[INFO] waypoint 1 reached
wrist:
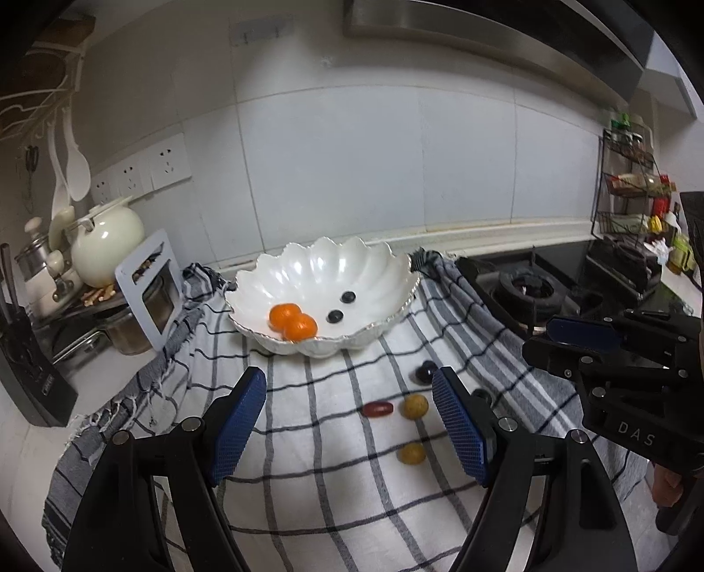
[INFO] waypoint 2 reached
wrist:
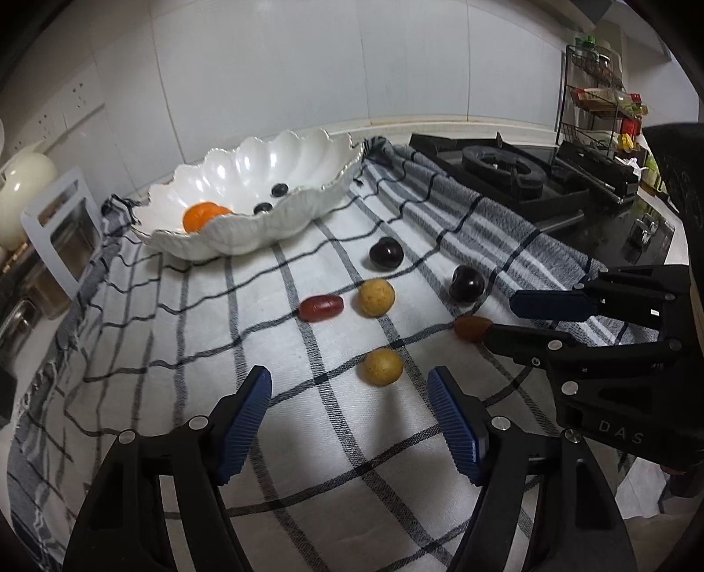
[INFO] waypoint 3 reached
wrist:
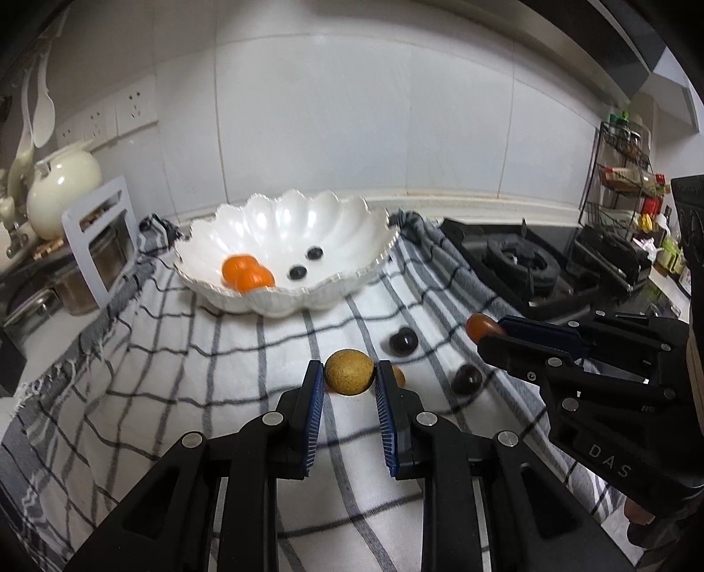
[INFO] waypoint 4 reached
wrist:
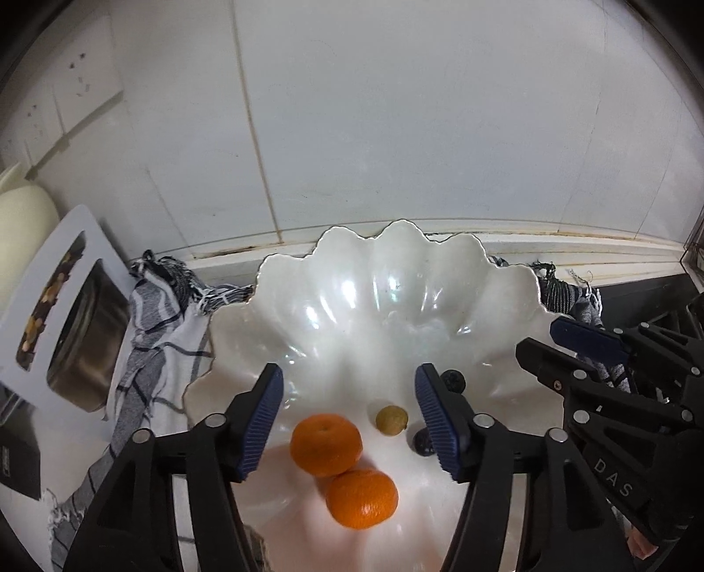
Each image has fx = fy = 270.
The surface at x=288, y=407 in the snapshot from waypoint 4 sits 188 mm from the camera.
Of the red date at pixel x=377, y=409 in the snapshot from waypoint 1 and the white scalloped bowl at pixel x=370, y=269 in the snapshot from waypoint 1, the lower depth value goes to the red date.
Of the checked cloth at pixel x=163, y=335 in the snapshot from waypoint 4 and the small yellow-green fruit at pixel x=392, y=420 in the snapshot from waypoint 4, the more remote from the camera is the checked cloth.
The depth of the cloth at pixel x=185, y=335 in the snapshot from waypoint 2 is 192 mm.
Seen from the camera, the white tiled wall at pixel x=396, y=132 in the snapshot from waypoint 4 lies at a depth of 182 mm.
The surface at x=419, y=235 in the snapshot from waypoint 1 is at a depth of 546 mm.
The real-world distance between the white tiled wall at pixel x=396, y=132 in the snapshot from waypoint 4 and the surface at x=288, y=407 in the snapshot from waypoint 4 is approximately 228 mm.
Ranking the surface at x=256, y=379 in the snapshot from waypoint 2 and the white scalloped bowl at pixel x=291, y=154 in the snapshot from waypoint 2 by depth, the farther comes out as the white scalloped bowl at pixel x=291, y=154 in the snapshot from waypoint 2.
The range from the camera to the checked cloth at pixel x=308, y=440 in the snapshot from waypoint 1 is 247 mm.
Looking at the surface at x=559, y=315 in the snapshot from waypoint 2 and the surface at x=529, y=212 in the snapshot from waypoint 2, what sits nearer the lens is the surface at x=559, y=315 in the snapshot from waypoint 2.
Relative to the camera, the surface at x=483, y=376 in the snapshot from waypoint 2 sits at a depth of 151 mm.
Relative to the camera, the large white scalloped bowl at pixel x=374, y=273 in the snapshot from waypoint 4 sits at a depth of 239 mm.
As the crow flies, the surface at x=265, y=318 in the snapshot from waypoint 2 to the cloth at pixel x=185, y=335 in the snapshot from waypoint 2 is 73 mm.
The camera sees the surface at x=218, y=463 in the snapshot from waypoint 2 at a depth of 60 mm.
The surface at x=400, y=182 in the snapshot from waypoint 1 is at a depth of 486 mm.
